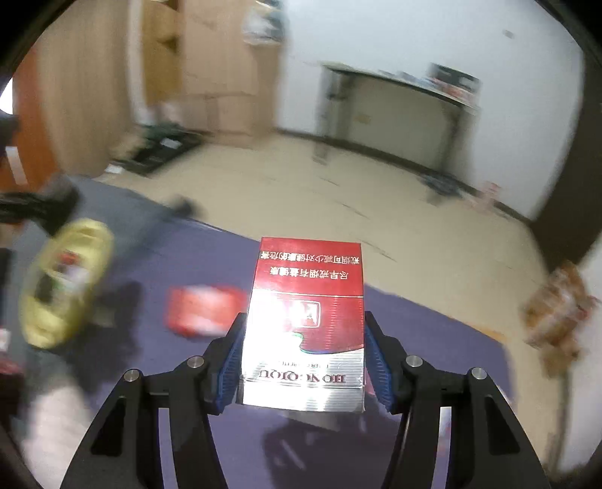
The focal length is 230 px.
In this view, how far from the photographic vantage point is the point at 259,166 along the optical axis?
1.66m

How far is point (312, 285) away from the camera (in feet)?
0.37

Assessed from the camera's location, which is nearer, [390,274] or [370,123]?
[390,274]

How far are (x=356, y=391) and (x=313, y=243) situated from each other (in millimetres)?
76

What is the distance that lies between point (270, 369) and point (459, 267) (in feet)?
4.26

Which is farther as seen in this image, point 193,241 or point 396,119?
point 396,119

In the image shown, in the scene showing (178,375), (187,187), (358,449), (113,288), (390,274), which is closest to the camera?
(178,375)

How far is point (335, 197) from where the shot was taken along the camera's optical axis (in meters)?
1.42

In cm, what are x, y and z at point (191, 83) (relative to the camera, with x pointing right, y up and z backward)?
(-102.1, 153.2, -160.2)

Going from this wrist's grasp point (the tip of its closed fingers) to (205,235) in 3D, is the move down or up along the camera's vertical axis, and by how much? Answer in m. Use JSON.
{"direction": "up", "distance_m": 0.069}

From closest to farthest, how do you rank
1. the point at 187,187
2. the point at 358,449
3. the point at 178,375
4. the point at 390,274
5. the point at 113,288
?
the point at 178,375, the point at 358,449, the point at 113,288, the point at 390,274, the point at 187,187

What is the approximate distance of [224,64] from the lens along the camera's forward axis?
1.37 meters

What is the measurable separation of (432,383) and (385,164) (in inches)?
78.08

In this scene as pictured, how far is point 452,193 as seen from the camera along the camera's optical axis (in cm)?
148.3

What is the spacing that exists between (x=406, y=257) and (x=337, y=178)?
76.2 cm

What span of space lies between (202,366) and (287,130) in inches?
90.44

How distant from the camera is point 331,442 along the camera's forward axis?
0.22 m

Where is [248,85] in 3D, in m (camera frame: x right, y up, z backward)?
(-0.411, 1.260, -1.461)

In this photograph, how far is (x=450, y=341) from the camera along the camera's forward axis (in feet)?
0.95

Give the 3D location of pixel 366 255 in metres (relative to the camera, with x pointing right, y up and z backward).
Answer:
(0.308, -0.026, -1.107)

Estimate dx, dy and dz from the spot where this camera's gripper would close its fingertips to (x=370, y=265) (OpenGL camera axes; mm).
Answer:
(315, -37, -933)

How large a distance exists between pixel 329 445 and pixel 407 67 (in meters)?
2.01

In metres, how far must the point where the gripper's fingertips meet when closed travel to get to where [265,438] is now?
0.23

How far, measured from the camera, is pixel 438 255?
1.12m

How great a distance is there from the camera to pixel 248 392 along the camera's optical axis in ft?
0.28

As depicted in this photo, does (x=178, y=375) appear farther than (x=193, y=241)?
No

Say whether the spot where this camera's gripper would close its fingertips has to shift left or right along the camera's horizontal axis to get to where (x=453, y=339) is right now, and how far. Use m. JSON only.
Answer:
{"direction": "right", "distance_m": 0.229}
